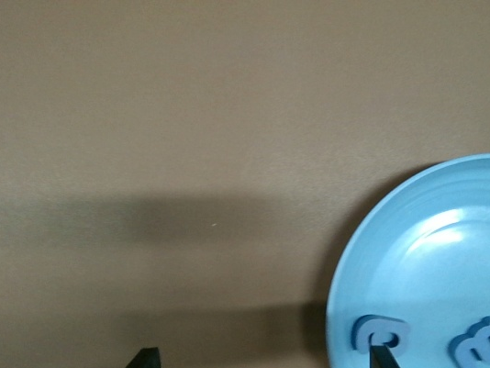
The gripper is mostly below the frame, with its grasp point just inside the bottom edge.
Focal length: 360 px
Question: Say whether the glossy round blue plate located at 473,240 is less than 6.9 cm from the pincer tips.
Answer: No

